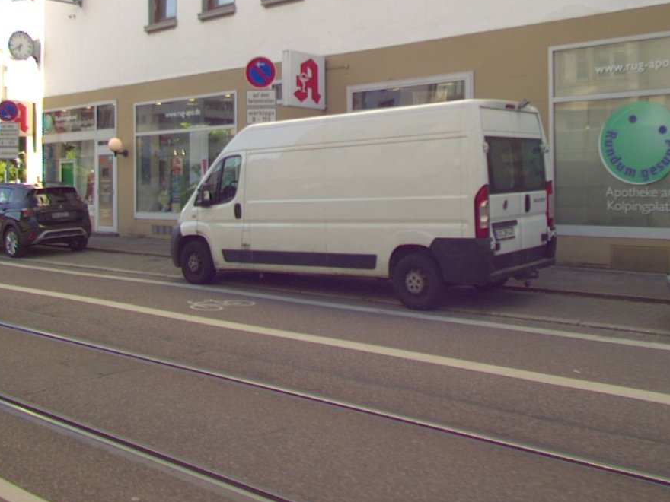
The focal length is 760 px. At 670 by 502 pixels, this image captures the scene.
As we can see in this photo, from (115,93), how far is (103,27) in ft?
6.48

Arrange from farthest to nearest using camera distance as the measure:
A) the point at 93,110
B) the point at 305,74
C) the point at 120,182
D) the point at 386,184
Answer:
the point at 93,110 → the point at 120,182 → the point at 305,74 → the point at 386,184

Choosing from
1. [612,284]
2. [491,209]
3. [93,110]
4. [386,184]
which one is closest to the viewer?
[491,209]

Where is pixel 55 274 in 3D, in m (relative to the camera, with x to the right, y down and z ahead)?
(-5.07, 0.41, 13.68)

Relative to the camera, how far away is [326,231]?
10083 millimetres

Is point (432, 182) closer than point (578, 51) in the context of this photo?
Yes

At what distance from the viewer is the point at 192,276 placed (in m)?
11.8

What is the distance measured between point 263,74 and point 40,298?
19.6 ft

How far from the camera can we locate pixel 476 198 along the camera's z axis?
871cm

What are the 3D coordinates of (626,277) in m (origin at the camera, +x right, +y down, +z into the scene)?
(4.27, 0.35, 11.41)

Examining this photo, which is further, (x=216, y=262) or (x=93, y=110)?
(x=93, y=110)

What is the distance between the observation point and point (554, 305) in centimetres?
965

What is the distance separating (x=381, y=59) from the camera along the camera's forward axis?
14.3m

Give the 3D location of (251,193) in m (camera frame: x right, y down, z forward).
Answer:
(-1.21, -0.81, 10.87)

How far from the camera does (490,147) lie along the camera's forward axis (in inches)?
342

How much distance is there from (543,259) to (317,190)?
3055 millimetres

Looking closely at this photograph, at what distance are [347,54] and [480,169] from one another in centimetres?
688

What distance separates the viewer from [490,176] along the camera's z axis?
8676mm

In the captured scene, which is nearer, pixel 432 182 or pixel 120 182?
pixel 432 182

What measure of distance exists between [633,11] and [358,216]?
5.42 metres

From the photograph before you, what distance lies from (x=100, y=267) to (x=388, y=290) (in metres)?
6.37

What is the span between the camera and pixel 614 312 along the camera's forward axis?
915 cm

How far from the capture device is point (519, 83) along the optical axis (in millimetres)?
12527
